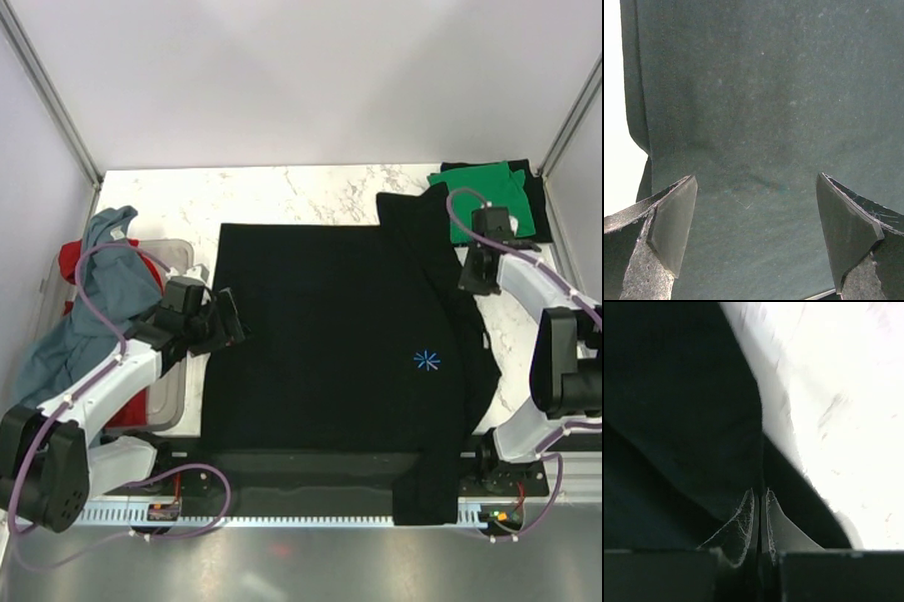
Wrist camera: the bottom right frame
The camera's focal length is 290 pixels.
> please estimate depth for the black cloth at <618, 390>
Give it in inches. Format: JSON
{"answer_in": 7.0}
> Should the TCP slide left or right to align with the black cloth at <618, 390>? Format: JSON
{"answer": "left"}
